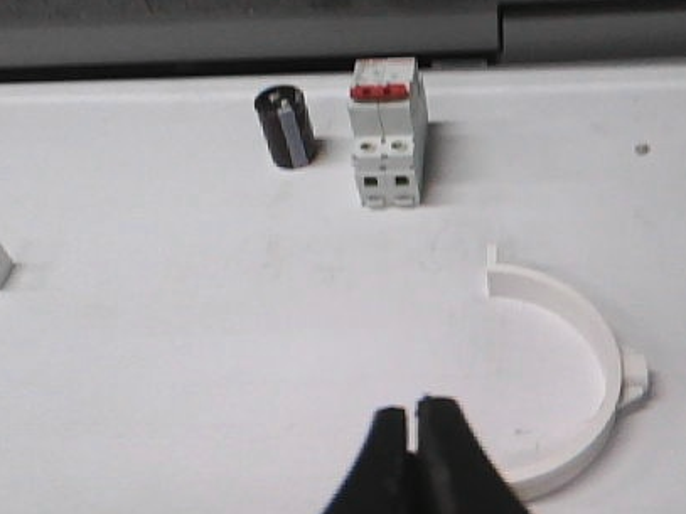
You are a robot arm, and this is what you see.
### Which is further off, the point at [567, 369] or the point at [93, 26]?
the point at [93, 26]

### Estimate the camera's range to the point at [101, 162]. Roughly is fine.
0.55 meters

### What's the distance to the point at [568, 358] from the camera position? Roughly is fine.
0.40 meters

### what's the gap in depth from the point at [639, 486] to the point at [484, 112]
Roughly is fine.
0.18 meters

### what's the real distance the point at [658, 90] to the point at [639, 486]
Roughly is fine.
0.27 meters

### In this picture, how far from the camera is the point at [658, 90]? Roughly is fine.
0.52 meters

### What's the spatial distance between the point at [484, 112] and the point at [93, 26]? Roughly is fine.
0.28 meters

